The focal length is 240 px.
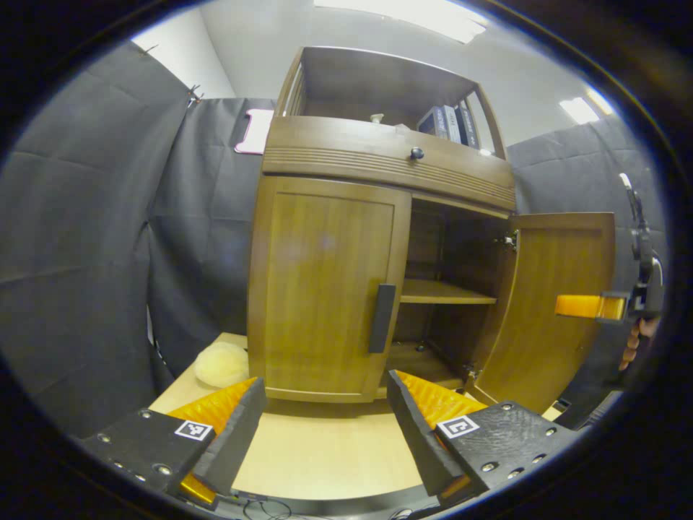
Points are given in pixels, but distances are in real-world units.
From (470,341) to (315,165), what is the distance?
0.651m

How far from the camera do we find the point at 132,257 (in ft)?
1.894

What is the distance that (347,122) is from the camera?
15.93 inches

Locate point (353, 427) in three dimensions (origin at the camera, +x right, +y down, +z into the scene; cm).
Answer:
(3.4, 50.3, 45.9)

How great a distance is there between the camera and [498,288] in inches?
18.92

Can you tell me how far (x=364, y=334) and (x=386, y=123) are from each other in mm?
916

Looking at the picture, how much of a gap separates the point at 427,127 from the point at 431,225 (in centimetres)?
42.0

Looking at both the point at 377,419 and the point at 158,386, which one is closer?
the point at 377,419

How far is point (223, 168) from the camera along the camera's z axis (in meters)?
0.841

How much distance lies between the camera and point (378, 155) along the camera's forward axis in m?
0.412

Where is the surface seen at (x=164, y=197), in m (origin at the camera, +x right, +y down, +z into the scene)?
(-0.770, -0.313, 0.727)

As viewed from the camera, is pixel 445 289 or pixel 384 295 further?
pixel 445 289

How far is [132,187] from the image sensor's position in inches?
21.24

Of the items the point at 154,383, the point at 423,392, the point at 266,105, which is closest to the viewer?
the point at 423,392

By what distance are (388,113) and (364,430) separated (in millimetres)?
1282

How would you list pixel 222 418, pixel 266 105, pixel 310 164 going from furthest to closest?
pixel 266 105 > pixel 310 164 > pixel 222 418

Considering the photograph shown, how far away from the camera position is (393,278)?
43.3 cm

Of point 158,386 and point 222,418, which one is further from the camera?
point 158,386

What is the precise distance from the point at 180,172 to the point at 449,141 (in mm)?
1028

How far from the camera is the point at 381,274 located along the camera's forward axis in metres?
0.429

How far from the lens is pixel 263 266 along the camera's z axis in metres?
0.392

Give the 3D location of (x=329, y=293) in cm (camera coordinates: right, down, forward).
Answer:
(-3.1, 7.0, 41.9)

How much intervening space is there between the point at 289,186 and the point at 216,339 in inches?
31.02
